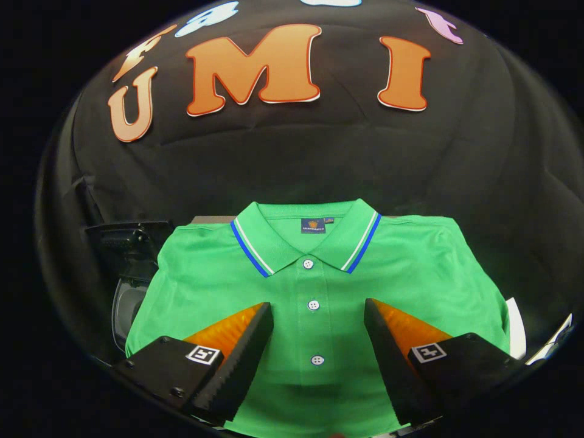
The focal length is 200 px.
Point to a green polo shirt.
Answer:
(320, 286)

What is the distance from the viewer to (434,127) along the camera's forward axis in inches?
17.56

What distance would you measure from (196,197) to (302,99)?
53.9cm

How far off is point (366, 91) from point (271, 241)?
53.4 centimetres

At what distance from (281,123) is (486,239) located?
109.0 cm

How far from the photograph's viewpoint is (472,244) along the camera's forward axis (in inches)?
27.11

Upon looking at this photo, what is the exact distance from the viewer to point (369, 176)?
2.006ft

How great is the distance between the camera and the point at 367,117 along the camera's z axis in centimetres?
47.0

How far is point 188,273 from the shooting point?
0.190m

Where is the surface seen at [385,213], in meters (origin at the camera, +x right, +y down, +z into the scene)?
(0.367, -0.025, 0.715)

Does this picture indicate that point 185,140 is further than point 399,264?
Yes

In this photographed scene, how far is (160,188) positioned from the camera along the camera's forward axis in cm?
66.3

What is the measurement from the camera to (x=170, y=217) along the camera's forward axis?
0.772m

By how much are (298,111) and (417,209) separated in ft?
2.039

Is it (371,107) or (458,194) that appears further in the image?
(458,194)

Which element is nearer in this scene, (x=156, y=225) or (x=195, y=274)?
(x=195, y=274)

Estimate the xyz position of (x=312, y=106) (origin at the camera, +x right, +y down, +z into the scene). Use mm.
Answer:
(46, -362, 463)

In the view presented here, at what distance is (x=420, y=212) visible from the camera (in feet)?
2.270
